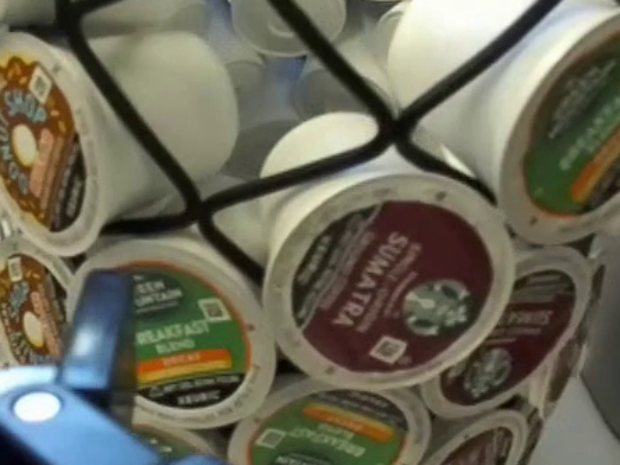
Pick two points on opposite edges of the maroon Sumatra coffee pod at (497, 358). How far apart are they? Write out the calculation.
Actual size ~ 4.9 cm
Edges: (455, 416), (577, 252)
Size in pixels = sqrt((577 - 455)**2 + (416 - 252)**2) = 204 px
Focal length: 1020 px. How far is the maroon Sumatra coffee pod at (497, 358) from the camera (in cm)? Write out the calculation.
Depth = focal length * actual size / size in pixels = 1020 * 4.9 / 204 = 24.5 cm
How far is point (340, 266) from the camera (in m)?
0.198
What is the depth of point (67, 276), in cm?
24.7
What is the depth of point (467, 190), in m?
0.193
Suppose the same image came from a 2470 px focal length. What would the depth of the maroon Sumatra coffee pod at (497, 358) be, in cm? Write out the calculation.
Depth = focal length * actual size / size in pixels = 2470 * 4.9 / 204 = 59.3 cm
